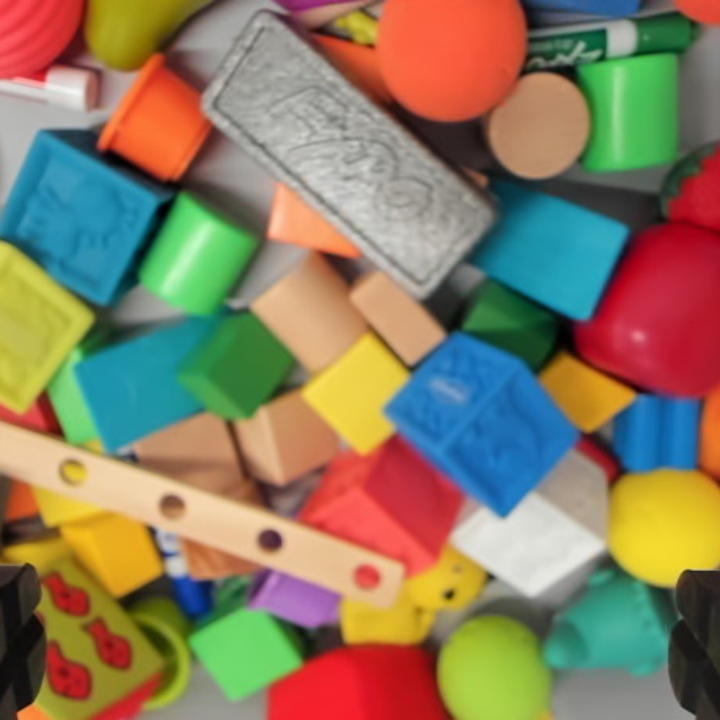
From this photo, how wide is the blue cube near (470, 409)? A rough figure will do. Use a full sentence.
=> The width of the blue cube near (470, 409) is 3 inches.
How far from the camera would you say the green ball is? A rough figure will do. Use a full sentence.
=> The green ball lies at roughly 16 inches from the camera.
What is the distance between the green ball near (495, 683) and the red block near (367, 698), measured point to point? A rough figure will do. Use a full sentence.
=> The distance of the green ball near (495, 683) from the red block near (367, 698) is about 3 inches.
